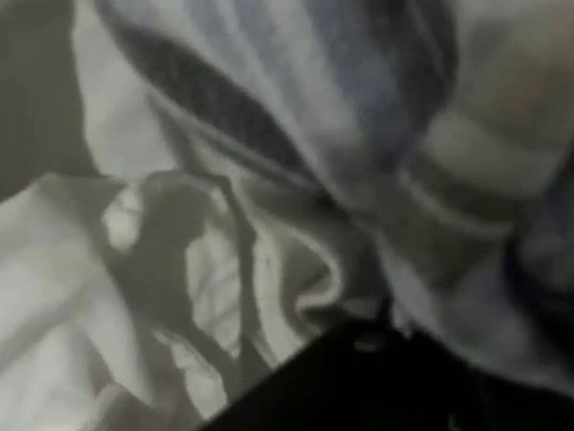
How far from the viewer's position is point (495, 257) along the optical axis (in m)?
0.10

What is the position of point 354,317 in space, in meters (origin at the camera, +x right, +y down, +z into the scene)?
(0.011, 0.016, 0.128)

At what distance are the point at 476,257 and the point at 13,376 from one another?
0.12 meters

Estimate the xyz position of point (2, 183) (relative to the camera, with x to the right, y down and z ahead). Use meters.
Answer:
(-0.061, -0.007, 0.190)

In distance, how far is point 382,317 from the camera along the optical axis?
12.3 centimetres

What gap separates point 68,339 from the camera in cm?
18.5

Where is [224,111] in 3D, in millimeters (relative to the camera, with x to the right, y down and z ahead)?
(-9, -16, 127)

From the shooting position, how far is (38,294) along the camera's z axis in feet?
0.60

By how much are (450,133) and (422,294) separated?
20 mm

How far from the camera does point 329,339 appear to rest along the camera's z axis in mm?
121

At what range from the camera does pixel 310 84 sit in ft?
0.37

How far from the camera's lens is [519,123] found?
3.60 inches

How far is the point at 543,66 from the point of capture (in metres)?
0.09

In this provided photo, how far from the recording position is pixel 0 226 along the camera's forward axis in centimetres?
18.1
